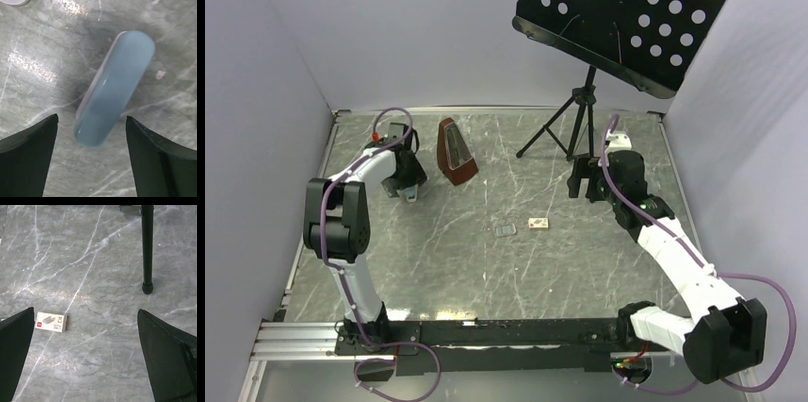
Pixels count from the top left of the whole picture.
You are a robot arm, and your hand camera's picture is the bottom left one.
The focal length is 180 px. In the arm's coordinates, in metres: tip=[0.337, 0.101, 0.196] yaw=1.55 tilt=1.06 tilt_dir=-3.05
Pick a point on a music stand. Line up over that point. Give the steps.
Music stand: pixel (146, 237)
Spot straight below the gripper: (109, 318)
Offset right in the picture ≈ 0.060 m
Offset up in the picture ≈ 0.096 m
Picture right, in the arm's axes = (cos(yaw), sin(yaw)) = (cos(1.55), sin(1.55)) = (0.021, 1.000)
Picture up, in the arm's axes = (-sin(yaw), cos(yaw)) = (-1.000, 0.021)
Move = offset right × picture right + offset up × picture up = 0.060 × (0.021, 1.000) + 0.096 × (-1.000, 0.021) = (-0.095, 0.062) m
Goal = tip + move = (0.337, 0.101) + (-0.095, 0.062) = (0.242, 0.163) m
Distance to move = √((-0.095)² + 0.062²) = 0.113 m
Lined up before moving (within 0.02 m)? 0.113 ≥ 0.02, so no
